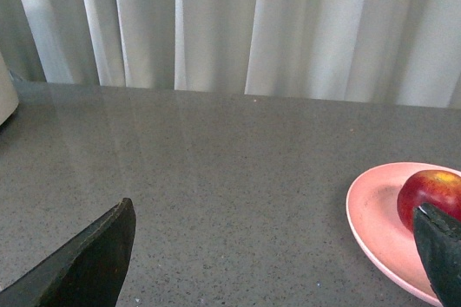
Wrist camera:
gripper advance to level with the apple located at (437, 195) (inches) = 8.3
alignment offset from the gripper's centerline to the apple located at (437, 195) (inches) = 8.0 right / 6.5 down
